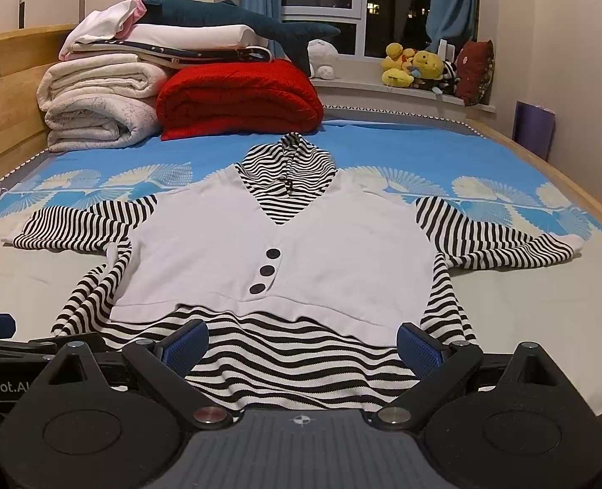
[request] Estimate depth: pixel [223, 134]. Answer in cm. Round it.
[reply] 101 cm
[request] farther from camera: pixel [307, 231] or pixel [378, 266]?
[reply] Pixel [307, 231]
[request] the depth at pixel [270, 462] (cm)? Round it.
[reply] 4 cm
